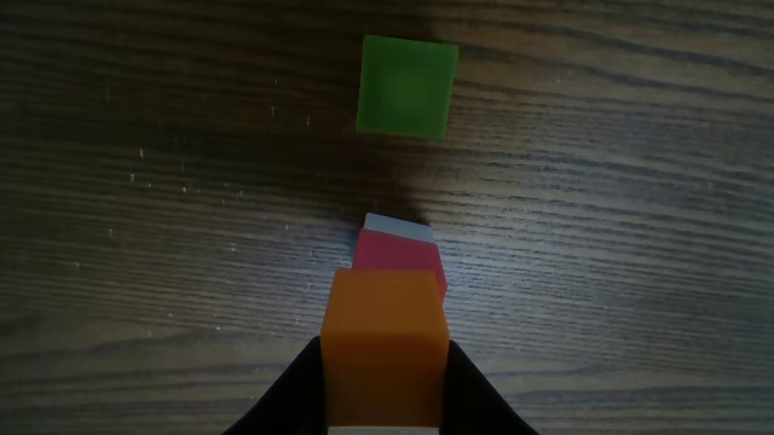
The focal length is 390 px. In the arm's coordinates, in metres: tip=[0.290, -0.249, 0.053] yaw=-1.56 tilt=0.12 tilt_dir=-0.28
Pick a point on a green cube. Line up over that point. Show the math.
Green cube: at (408, 85)
Where the gripper would land: (379, 363)
Offset right in the picture: about 0.007 m
Offset up in the picture: about 0.064 m
Picture right, in the arm's axes = (cos(yaw), sin(yaw)) = (cos(-1.56), sin(-1.56)) = (0.011, -1.000)
Picture up, in the arm's axes = (-sin(yaw), cos(yaw)) = (1.000, 0.011)
Move = offset right * picture right + offset up * picture up = 0.007 * (0.011, -1.000) + 0.064 * (1.000, 0.011) = (0.064, -0.006) m
Goal = tip + move = (0.290, -0.249) + (0.064, -0.006) = (0.354, -0.255) m
Distance to move = sqrt(0.064^2 + (-0.006)^2) = 0.064 m
Lined up already (within 0.02 m)? 0.064 >= 0.02, so no
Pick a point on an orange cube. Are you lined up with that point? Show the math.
Orange cube: at (383, 344)
Where the gripper would land: (379, 363)
Offset right in the picture: about 0.001 m
Offset up in the picture: about 0.014 m
Picture right, in the arm's axes = (cos(yaw), sin(yaw)) = (cos(-1.56), sin(-1.56)) = (0.011, -1.000)
Picture up, in the arm's axes = (-sin(yaw), cos(yaw)) = (1.000, 0.011)
Move = offset right * picture right + offset up * picture up = 0.001 * (0.011, -1.000) + 0.014 * (1.000, 0.011) = (0.014, -0.001) m
Goal = tip + move = (0.290, -0.249) + (0.014, -0.001) = (0.304, -0.250) m
Distance to move = sqrt(0.014^2 + (-0.001)^2) = 0.014 m
Lined up (within 0.02 m)? 0.014 < 0.02, so yes
